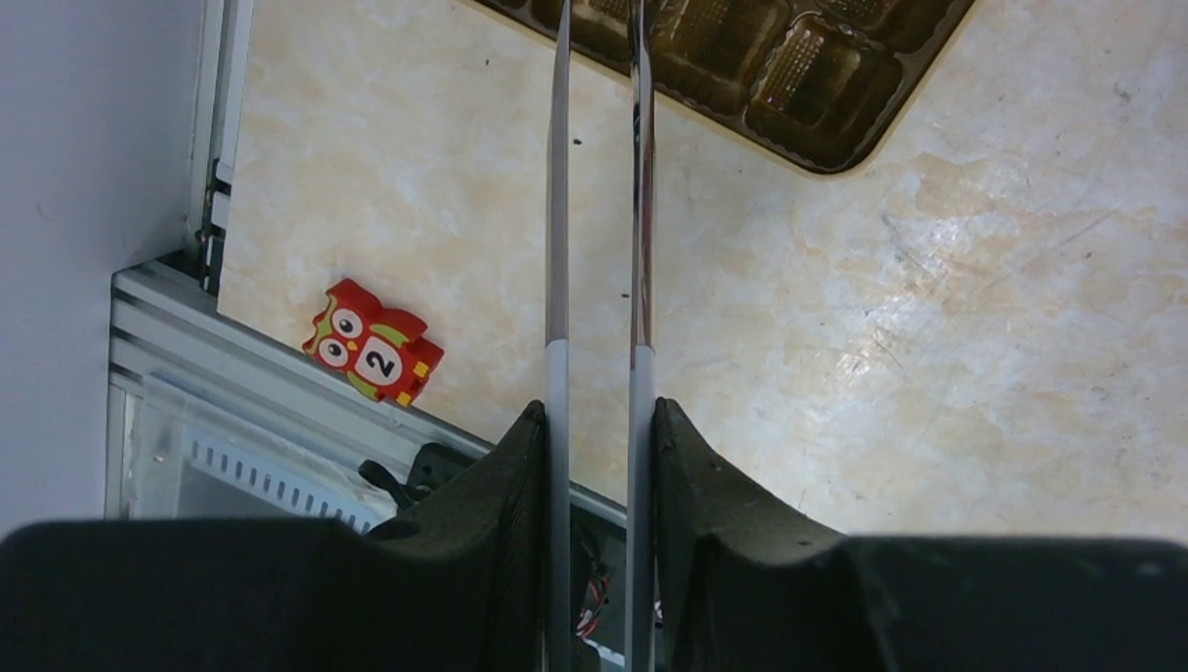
How wide do my fingers need to spread to hold the red owl-printed block? (Unit: inches) Answer: Approx. 2.7 inches.
